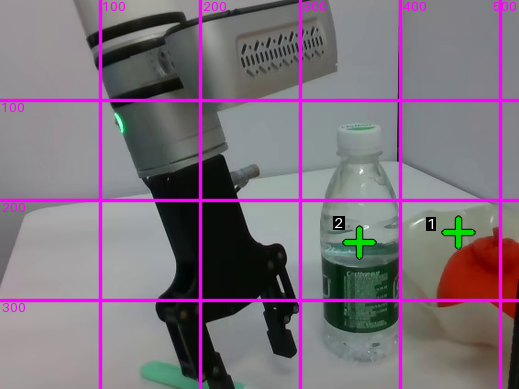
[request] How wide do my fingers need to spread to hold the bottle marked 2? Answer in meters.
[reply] 0.058 meters
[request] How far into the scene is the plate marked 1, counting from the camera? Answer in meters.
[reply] 0.556 meters
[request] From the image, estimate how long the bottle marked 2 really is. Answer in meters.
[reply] 0.177 meters
